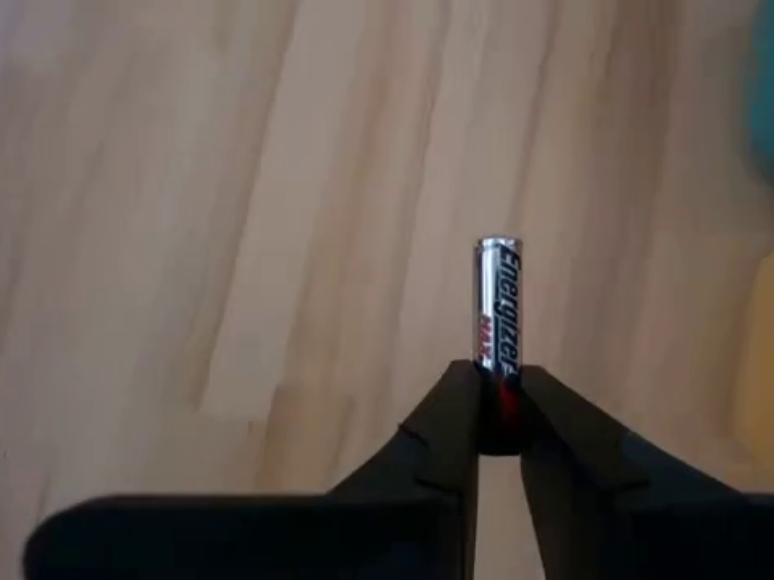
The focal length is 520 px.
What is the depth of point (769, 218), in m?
0.20
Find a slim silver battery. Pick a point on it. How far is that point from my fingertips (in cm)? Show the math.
Where the fingertips would meet: pixel (494, 386), depth ≈ 11.0 cm
Slim silver battery: pixel (497, 252), depth ≈ 9.8 cm
Forward = object depth − fingertip depth = 9.8 − 11.0 = -1.2 cm
Right of the fingertips ≈ 0.0 cm
Down from the fingertips ≈ -2.7 cm
Distance = √(forward² + right² + down²) = √((-1.2)² + 0.0² + (-2.7)²) = 3.0 cm
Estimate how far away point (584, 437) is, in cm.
7.1
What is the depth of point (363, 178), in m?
0.19
